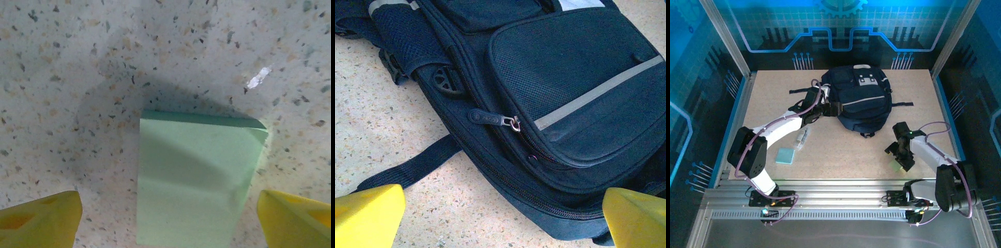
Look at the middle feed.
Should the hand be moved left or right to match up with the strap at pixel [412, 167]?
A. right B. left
B
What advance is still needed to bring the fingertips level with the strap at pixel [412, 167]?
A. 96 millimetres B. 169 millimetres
A
